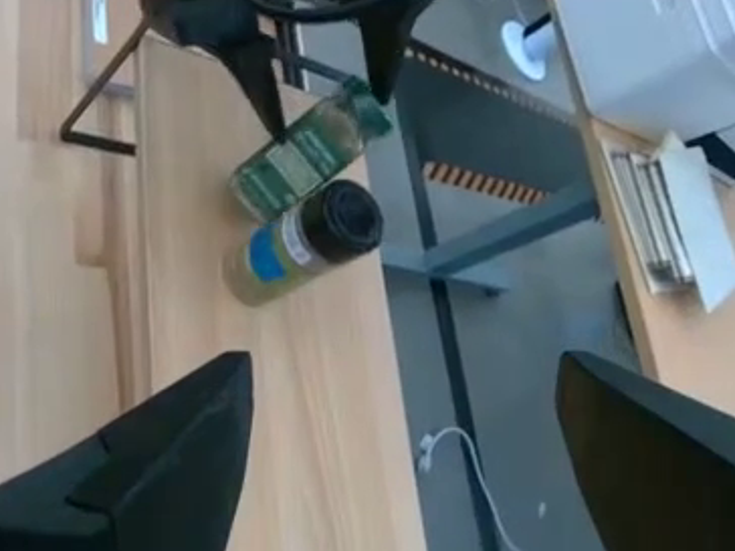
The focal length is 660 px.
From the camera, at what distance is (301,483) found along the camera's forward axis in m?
0.41

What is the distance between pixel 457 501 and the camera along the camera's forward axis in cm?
174.3

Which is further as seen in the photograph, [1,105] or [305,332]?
[1,105]

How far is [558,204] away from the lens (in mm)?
1559

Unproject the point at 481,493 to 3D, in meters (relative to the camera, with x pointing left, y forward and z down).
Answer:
(-0.312, 1.823, 0.600)

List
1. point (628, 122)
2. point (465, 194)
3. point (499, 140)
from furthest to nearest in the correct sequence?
point (499, 140) → point (465, 194) → point (628, 122)

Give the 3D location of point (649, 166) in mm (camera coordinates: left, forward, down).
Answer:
(-479, 1129, -186)

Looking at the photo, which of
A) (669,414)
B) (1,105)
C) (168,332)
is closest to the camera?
(669,414)

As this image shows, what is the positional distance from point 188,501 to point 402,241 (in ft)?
6.06

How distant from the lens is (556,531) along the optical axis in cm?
200.2

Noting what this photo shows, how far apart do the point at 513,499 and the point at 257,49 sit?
181.7 cm

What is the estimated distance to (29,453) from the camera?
17.50 inches

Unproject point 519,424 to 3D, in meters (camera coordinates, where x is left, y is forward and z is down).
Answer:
(-0.466, 2.034, 0.458)

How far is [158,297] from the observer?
1.253 feet

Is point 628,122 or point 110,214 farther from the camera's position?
point 628,122

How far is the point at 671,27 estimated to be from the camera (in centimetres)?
103.8

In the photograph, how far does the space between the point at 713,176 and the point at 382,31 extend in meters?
1.38

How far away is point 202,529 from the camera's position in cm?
7.8

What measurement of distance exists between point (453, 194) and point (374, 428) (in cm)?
176.5

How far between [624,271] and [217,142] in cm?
84.2

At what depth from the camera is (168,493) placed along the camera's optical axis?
0.07 meters

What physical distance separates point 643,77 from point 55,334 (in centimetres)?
97.8
